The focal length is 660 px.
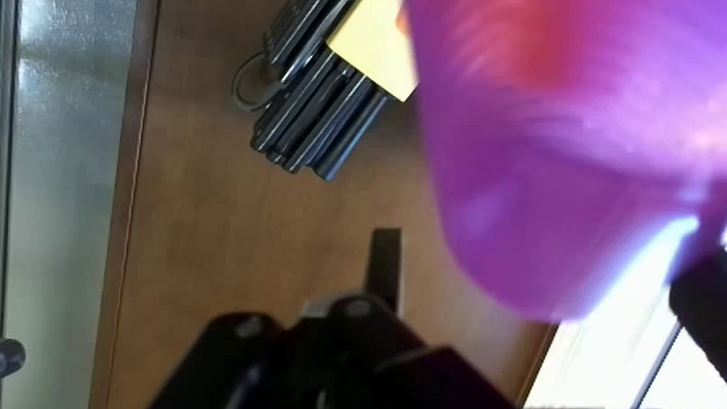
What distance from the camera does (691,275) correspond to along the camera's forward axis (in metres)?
0.153

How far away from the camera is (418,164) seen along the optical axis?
0.790m

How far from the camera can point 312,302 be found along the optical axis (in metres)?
0.861

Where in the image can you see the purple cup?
(554, 217)

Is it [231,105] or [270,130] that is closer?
[270,130]

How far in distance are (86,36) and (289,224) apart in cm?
29.8

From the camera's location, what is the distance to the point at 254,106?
2.279 feet

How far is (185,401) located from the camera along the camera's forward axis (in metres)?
0.098

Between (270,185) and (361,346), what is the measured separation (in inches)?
26.77

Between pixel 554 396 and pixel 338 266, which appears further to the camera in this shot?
pixel 554 396

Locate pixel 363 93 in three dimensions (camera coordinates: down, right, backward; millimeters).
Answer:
(-106, 1, -634)

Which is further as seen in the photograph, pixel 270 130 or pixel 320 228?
pixel 320 228

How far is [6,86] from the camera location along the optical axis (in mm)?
735

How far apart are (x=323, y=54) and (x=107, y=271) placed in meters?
0.393

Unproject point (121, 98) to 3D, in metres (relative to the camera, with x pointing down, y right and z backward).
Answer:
(-0.118, -0.265, -0.750)

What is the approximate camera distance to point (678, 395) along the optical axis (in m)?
0.848

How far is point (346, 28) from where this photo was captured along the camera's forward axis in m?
0.596

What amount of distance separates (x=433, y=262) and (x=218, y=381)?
76.6 cm
